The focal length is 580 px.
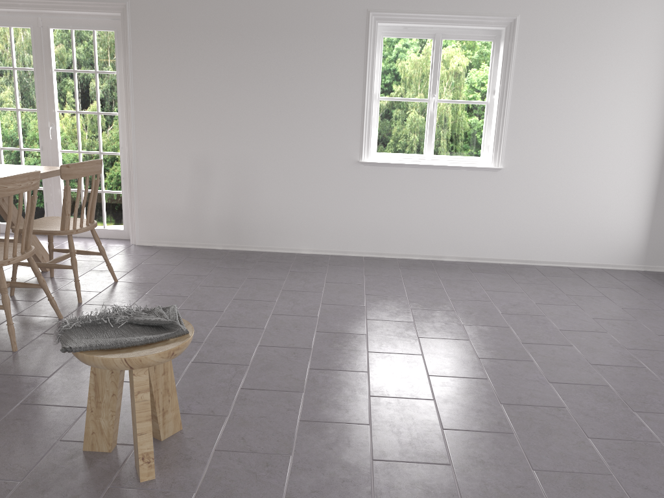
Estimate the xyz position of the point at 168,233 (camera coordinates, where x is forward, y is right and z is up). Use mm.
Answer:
(5262, -1498, 139)

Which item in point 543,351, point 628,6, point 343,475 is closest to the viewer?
point 343,475

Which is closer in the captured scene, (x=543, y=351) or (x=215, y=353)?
(x=215, y=353)

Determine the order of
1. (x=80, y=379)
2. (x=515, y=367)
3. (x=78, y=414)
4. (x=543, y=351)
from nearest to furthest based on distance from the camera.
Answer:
(x=78, y=414)
(x=80, y=379)
(x=515, y=367)
(x=543, y=351)

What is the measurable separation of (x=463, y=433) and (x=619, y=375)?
1.14 meters

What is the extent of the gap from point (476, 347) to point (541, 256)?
2209 millimetres

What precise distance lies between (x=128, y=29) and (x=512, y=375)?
410cm

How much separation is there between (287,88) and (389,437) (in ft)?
11.1

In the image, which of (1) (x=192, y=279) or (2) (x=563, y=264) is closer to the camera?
(1) (x=192, y=279)

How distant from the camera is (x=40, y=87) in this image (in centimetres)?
519

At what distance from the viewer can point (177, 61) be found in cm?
490

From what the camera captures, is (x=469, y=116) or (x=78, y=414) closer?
(x=78, y=414)

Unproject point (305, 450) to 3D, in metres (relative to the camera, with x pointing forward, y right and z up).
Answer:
(2.24, -0.10, -0.78)

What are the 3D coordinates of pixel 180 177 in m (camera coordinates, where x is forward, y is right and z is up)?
(5.14, -1.35, 0.63)

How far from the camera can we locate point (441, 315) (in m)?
3.79

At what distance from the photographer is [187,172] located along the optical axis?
5120mm

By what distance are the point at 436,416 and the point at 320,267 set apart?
242 centimetres

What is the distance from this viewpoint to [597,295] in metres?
4.37

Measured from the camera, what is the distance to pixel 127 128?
5.08m

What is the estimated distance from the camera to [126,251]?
5.04 m

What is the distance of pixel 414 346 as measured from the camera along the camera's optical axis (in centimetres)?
327

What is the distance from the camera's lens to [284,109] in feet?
16.3

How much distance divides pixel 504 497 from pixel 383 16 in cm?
392
